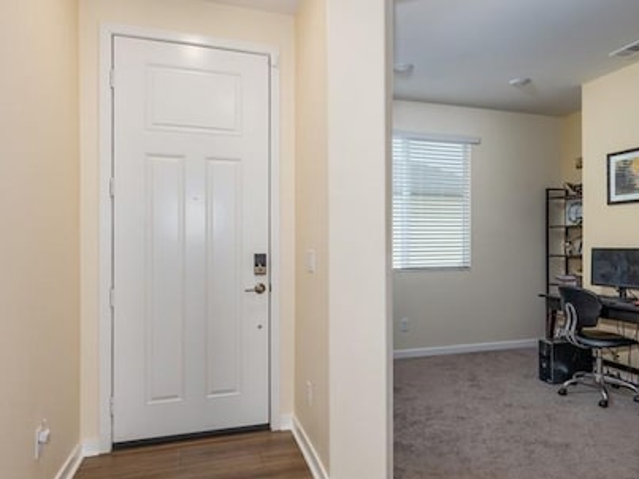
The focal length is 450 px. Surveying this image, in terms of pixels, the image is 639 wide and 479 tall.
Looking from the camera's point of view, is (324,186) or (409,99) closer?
(324,186)

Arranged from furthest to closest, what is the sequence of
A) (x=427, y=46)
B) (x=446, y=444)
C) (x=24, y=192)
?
(x=427, y=46) → (x=446, y=444) → (x=24, y=192)

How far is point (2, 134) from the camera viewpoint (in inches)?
69.3

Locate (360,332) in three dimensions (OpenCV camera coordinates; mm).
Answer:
(196, 421, 2061)

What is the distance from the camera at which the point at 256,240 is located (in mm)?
2940

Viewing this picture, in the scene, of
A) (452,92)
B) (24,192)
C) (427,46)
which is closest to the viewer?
(24,192)

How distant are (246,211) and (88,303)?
1.01 meters

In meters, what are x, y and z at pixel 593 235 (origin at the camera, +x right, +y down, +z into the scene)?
(2.60, -0.04, 3.99)

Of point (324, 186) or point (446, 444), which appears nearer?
point (324, 186)

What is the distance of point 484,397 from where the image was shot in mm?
3443

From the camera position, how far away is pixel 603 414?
2.97 m

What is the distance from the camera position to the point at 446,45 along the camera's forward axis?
10.9 ft

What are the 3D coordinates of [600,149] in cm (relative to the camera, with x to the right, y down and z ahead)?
(258, -83, 387)

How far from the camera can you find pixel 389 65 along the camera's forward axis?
203 cm

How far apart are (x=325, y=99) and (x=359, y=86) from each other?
19 centimetres

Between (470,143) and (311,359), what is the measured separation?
335cm

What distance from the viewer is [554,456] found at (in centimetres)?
242

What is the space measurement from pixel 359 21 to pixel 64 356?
2.18 metres

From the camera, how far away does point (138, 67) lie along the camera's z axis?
2.81m

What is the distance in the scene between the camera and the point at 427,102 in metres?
4.72

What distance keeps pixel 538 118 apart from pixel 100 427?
198 inches

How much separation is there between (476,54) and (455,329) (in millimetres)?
2813

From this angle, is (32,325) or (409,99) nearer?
(32,325)
